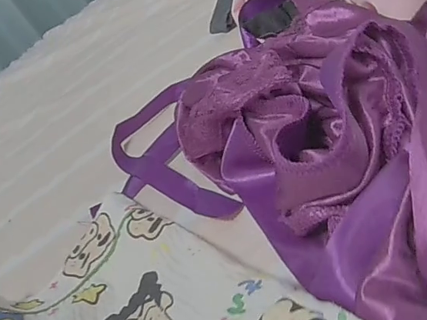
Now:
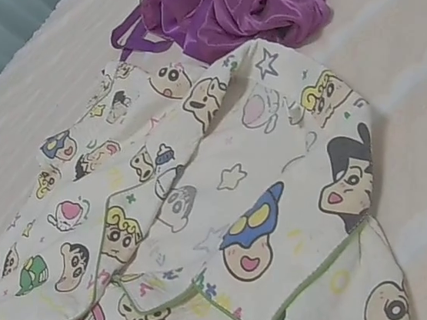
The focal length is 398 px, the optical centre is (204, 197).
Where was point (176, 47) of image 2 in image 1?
[255, 229]
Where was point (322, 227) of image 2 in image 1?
out of view
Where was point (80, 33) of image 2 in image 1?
[68, 95]
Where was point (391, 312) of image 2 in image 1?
out of view
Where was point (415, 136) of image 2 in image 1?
out of view
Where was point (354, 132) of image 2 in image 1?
out of view
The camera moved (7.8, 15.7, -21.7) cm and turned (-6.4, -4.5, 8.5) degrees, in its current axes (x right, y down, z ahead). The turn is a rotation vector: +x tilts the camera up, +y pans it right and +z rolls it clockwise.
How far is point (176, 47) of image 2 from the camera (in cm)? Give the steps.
In image 1: (255, 229)
Lens distortion: too large to triangulate
Estimated depth: about 43.4 cm
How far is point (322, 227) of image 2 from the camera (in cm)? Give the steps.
In image 1: out of view, so can't triangulate
Estimated depth: about 18.9 cm
